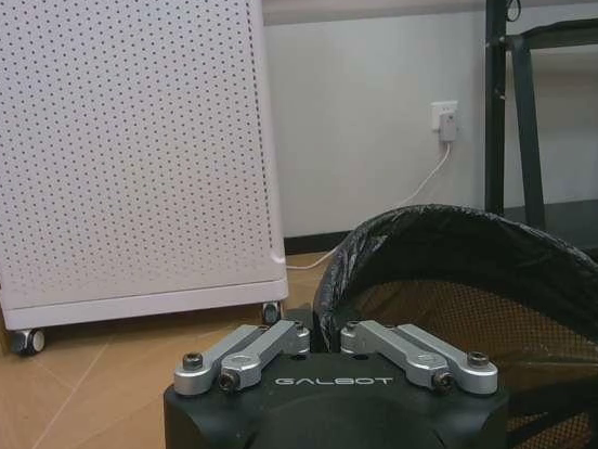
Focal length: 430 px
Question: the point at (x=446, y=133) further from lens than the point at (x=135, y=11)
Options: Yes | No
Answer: Yes

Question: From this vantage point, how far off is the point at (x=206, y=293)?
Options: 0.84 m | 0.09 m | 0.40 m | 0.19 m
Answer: 0.84 m

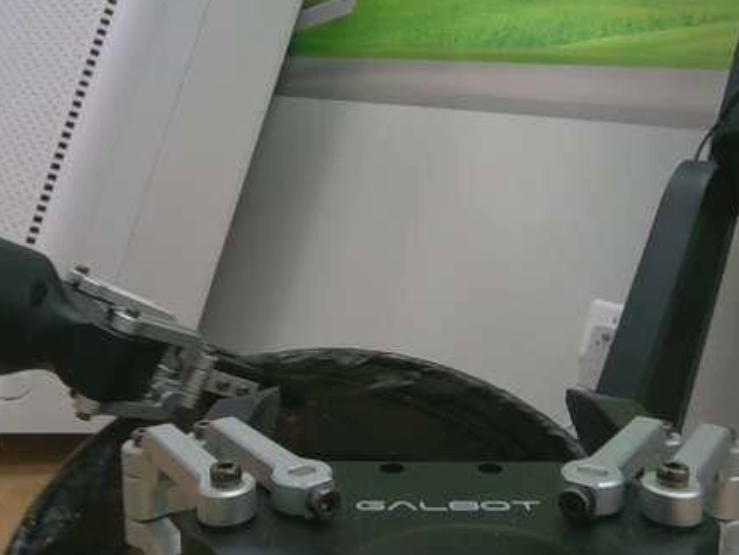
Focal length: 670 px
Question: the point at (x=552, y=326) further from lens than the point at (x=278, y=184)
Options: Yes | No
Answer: No

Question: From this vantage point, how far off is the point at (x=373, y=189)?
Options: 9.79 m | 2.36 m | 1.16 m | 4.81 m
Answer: 1.16 m

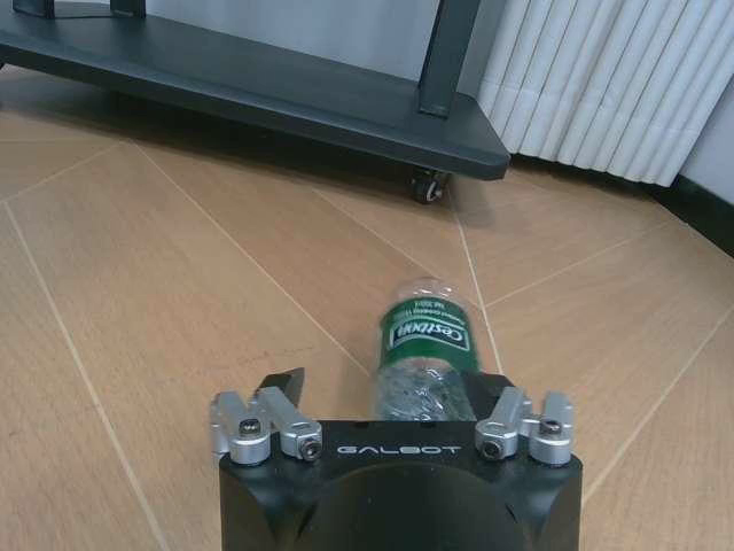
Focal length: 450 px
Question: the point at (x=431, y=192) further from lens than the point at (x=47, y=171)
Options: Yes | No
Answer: Yes

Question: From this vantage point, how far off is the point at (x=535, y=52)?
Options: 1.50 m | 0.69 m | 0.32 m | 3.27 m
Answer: 0.69 m

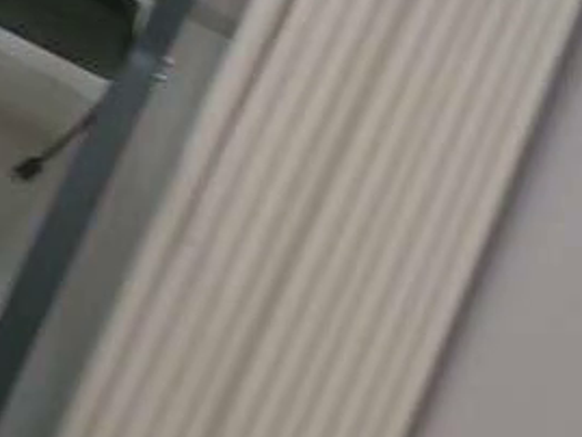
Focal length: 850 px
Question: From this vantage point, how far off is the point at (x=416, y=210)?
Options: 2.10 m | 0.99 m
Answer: 0.99 m

